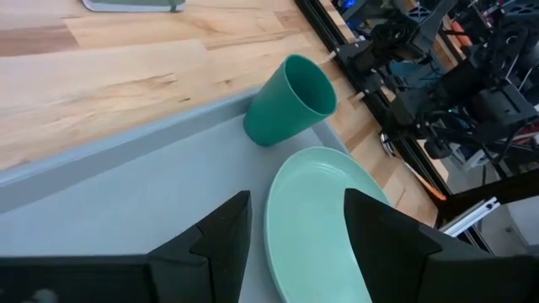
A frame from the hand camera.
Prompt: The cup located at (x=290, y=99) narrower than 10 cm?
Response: yes

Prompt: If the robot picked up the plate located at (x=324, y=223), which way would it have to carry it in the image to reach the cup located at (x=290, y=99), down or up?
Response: up

